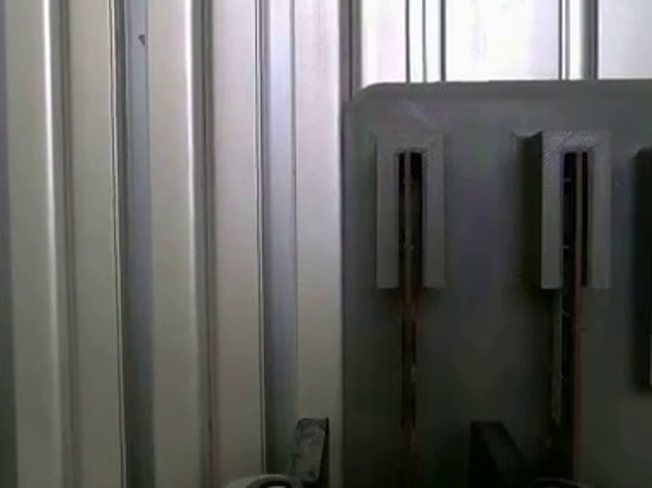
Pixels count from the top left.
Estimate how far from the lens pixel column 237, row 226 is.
17.9 centimetres
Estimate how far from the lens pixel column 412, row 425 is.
17.1 centimetres
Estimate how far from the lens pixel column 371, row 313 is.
17.2 centimetres
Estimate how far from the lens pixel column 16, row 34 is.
18.3 centimetres
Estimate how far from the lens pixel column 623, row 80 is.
16.1 centimetres
